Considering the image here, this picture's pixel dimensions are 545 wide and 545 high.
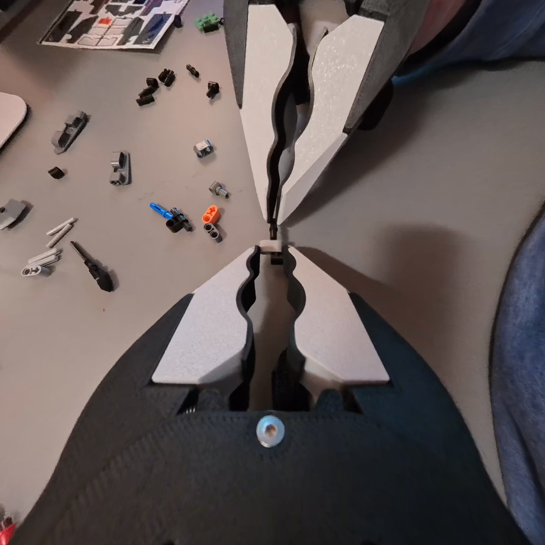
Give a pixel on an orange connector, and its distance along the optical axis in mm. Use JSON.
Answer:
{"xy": [211, 213], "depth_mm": 172}

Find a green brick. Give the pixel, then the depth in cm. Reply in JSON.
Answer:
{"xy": [207, 20], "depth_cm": 24.6}

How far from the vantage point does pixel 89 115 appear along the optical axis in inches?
8.88

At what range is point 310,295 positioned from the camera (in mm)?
93

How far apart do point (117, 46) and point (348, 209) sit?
0.308 meters

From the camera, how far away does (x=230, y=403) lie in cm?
13.9

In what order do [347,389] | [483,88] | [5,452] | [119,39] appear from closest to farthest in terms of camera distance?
[347,389] → [5,452] → [483,88] → [119,39]

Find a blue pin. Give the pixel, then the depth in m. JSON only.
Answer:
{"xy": [159, 210], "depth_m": 0.181}

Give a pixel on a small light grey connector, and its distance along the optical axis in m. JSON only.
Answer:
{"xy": [269, 244], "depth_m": 0.147}

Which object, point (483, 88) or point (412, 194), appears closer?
point (412, 194)

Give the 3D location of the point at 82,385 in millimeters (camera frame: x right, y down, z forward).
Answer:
(-126, 75, 151)

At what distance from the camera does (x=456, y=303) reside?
14.5 cm

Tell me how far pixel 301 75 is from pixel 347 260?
111 millimetres

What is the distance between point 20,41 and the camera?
10.73 inches

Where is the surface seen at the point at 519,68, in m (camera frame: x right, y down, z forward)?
(0.208, -0.172, 0.193)

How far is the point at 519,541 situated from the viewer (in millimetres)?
39

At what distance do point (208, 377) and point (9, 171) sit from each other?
29.8cm

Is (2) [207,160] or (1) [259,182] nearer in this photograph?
(1) [259,182]

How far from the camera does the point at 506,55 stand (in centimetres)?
17.7

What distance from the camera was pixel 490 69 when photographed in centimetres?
19.6

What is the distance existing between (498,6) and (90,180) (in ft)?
1.048

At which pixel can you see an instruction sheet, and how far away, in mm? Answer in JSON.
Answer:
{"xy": [115, 20], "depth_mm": 266}

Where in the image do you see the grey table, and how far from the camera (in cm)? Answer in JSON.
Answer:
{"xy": [383, 182], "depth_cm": 17.5}
